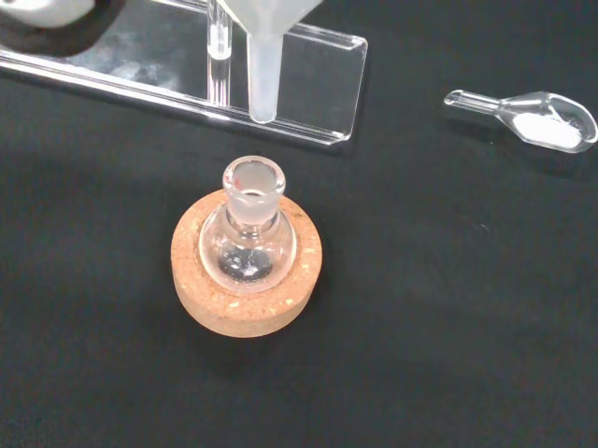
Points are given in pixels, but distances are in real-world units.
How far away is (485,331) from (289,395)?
0.12 m

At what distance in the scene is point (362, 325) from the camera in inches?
12.50

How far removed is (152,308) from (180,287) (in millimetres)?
30

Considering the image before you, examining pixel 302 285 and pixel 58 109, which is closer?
pixel 302 285

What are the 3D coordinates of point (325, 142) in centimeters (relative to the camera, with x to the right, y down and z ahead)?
(1.6, -5.5, 37.6)

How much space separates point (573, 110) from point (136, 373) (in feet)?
1.09

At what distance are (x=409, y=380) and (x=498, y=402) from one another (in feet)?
0.16

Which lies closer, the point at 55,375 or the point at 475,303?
the point at 55,375

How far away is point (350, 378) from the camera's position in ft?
0.99

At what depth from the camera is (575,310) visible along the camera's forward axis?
0.34m

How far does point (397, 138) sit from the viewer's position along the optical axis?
388 mm

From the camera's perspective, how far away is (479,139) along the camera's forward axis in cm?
39.8

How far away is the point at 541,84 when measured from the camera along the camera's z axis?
433 mm

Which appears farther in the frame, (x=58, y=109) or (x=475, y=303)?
(x=58, y=109)

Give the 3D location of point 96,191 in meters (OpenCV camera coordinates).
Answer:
(-0.119, -0.019, 0.334)

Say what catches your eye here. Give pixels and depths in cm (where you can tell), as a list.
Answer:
- cork ring (244, 308)
- small clear scoop (527, 118)
- round-bottom flask (248, 233): 27.0 cm

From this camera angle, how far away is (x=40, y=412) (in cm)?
27.3

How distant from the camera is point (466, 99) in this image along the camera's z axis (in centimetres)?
40.1
